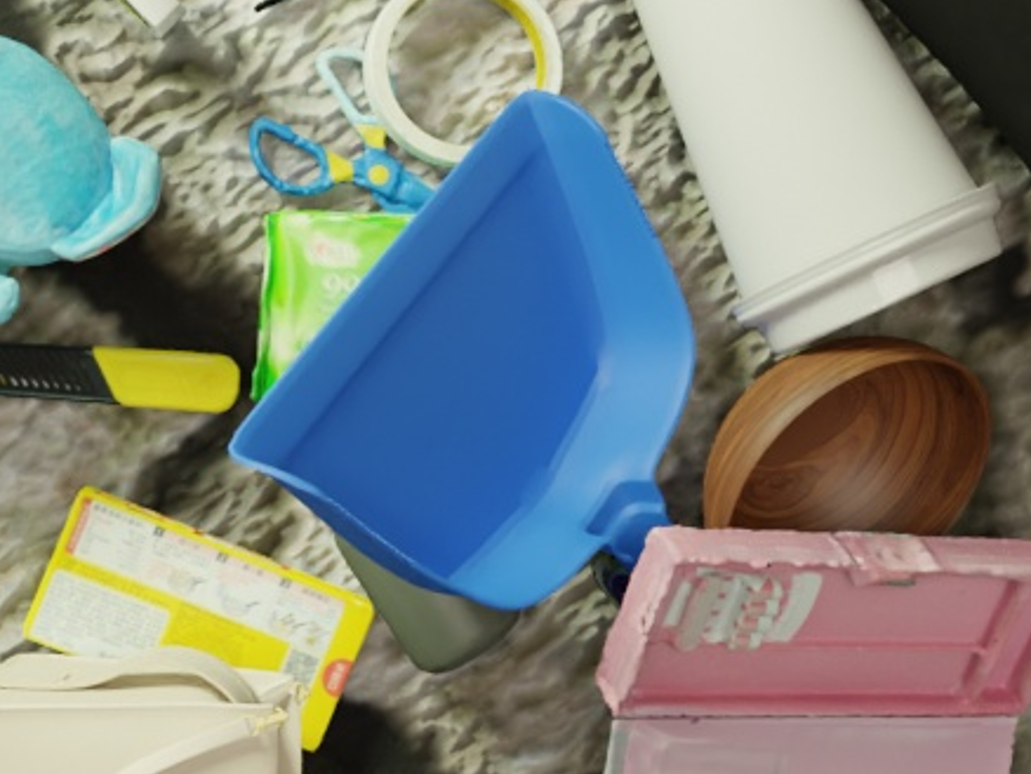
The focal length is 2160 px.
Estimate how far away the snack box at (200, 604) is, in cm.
102.7
